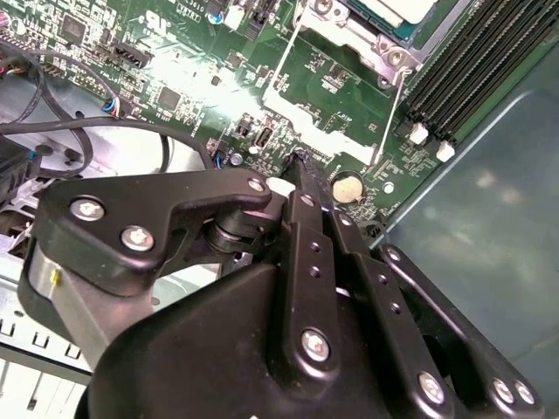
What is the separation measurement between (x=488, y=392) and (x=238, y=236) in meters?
0.078

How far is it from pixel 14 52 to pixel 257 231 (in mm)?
178

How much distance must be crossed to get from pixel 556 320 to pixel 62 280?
0.342 meters

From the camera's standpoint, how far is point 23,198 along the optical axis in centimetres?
20.1

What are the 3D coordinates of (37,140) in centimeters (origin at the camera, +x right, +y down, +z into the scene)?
(-16.6, -4.6, 23.6)

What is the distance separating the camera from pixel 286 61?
0.625ft

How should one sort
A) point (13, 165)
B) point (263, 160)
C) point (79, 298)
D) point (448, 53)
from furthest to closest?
point (263, 160), point (448, 53), point (13, 165), point (79, 298)

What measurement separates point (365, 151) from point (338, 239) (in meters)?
0.116

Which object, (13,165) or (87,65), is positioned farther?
(87,65)

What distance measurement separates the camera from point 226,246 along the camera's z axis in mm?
110

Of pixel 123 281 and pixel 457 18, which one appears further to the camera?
pixel 457 18

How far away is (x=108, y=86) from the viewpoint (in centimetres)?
18.7

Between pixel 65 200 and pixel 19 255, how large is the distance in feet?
0.462

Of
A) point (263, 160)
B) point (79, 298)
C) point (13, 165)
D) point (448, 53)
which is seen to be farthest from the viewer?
point (263, 160)

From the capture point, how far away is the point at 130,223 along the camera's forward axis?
74 millimetres

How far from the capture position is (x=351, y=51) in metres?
0.186

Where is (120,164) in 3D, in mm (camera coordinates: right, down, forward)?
(-112, -30, 244)

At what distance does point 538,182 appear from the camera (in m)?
0.182

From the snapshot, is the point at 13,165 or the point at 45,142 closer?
the point at 13,165

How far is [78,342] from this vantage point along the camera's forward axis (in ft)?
0.226

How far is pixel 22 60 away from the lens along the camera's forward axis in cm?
18.9

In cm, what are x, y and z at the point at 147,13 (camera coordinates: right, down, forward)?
(-6.9, -10.1, 18.0)

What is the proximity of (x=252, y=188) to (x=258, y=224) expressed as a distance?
1.2 centimetres
